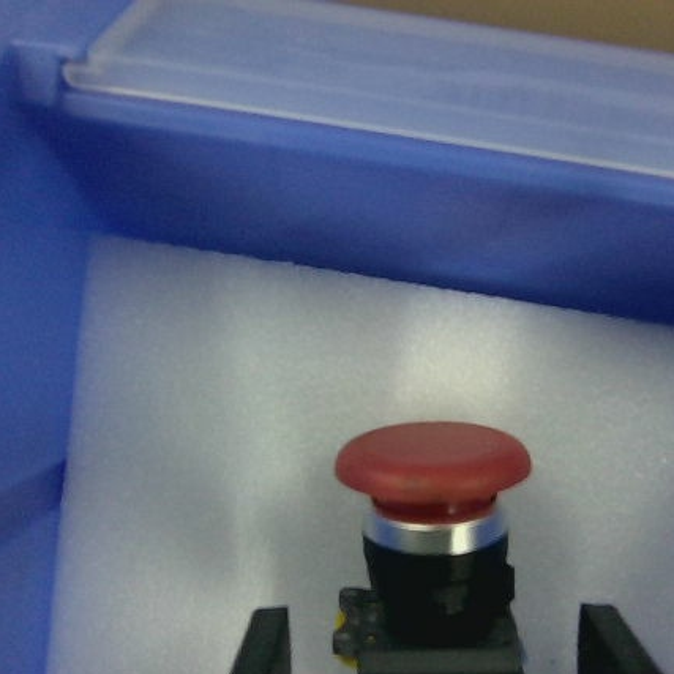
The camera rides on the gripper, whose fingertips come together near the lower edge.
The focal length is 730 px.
Tell the distance of the fingers tips to the red button at <430, 472>. Answer: It measures 4.8 cm.
